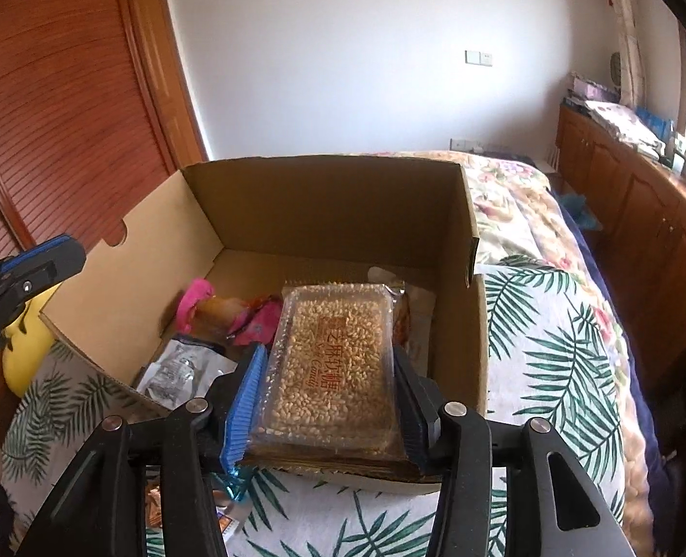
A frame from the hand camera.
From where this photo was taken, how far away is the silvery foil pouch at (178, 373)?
The silvery foil pouch at (178, 373) has a depth from the camera of 0.224 m.
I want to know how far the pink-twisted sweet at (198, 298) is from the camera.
The camera depth at the pink-twisted sweet at (198, 298) is 0.277 m.
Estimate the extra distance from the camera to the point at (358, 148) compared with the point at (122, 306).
With the point at (122, 306) set to zero depth, the point at (358, 148) sits at 1.643 m.
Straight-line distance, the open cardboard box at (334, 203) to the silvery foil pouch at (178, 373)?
The distance separating the open cardboard box at (334, 203) and the silvery foil pouch at (178, 373) is roughly 0.215 m.
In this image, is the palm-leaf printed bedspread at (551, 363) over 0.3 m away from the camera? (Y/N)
N
